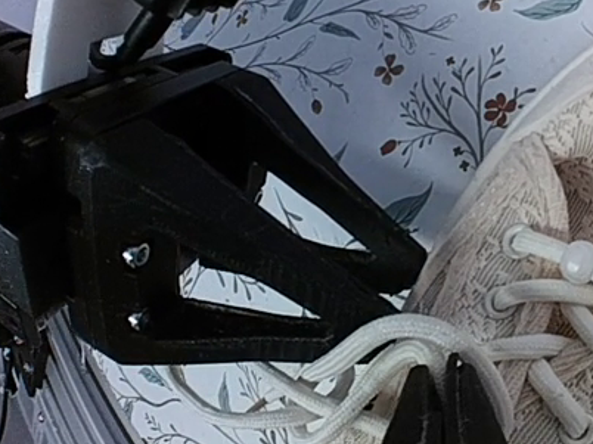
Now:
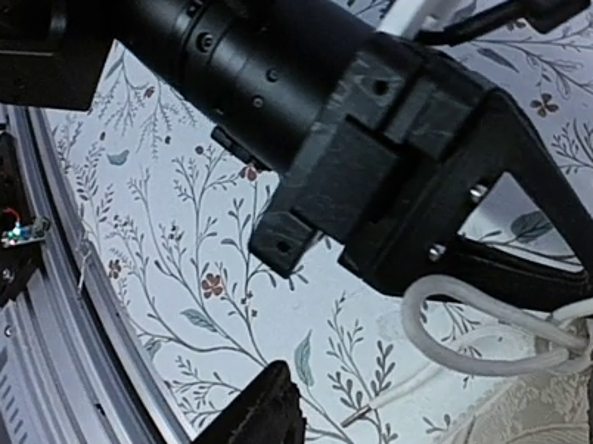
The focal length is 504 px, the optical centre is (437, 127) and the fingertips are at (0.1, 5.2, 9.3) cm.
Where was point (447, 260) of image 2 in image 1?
[167, 319]
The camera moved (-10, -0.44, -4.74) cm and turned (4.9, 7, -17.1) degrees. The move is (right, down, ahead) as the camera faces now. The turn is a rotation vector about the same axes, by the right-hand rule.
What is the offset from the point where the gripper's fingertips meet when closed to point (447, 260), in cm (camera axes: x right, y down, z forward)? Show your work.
Match in image 1: (167, 319)
Lens distortion: too large to triangulate
Depth: about 14.3 cm
Right of the camera = (x - centre x) * depth / focal length = (447 - 437) * 14.3 / 504 = 0.3 cm
Down from the camera = (y - centre y) * depth / focal length = (260 - 127) * 14.3 / 504 = 3.8 cm
Offset = (right, down, depth) - fingertips = (0.3, 3.8, 14.3) - (0.1, 5.2, 9.3) = (0.2, -1.4, 5.0) cm
Would closing now pinch that exact spot? no
